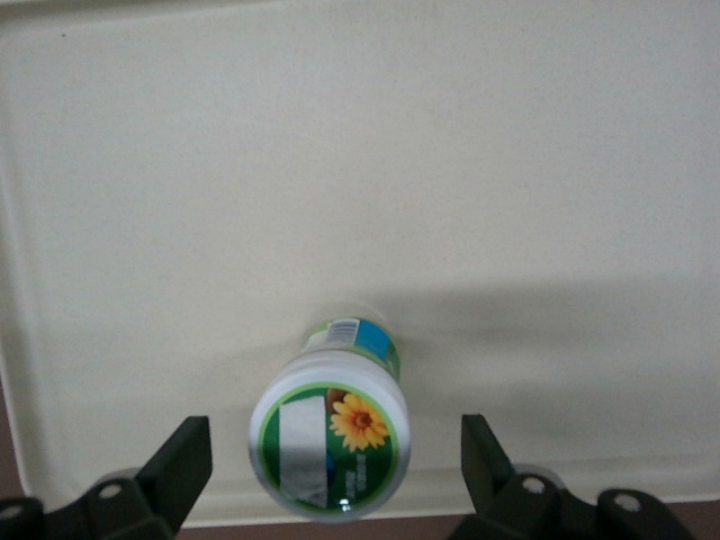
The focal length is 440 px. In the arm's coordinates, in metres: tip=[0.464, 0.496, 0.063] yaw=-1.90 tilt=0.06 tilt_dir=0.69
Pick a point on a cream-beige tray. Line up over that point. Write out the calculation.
Cream-beige tray: at (338, 169)
Going straight down, the gripper lands at: (338, 419)
Offset right in the image ≈ -0.006 m
Offset up in the image ≈ 0.097 m
Image right, in the arm's axes = (cos(yaw), sin(yaw)) = (cos(-1.90), sin(-1.90)) = (-0.323, -0.946)
Image up, in the arm's axes = (-sin(yaw), cos(yaw)) = (0.946, -0.323)
Move = offset right · image right + offset up · image up = -0.006 · (-0.323, -0.946) + 0.097 · (0.946, -0.323) = (0.094, -0.026) m
Target = tip + move = (0.464, 0.496) + (0.094, -0.026) = (0.558, 0.470) m
Distance to move = √(0.094² + (-0.026)²) = 0.098 m
Lined up before moving (within 0.02 m)? 0.098 ≥ 0.02, so no
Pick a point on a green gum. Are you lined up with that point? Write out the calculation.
Green gum: at (333, 451)
Going straight down, the gripper lands at: (338, 419)
Offset right in the image ≈ 0.000 m
Offset up in the image ≈ -0.006 m
Image right, in the arm's axes = (cos(yaw), sin(yaw)) = (cos(-1.90), sin(-1.90)) = (-0.323, -0.946)
Image up, in the arm's axes = (-sin(yaw), cos(yaw)) = (0.946, -0.323)
Move = offset right · image right + offset up · image up = 0.000 · (-0.323, -0.946) + (-0.006) · (0.946, -0.323) = (-0.006, 0.002) m
Target = tip + move = (0.464, 0.496) + (-0.006, 0.002) = (0.458, 0.498) m
Distance to move = √((-0.006)² + 0.002²) = 0.006 m
Lined up (within 0.02 m)? 0.006 < 0.02, so yes
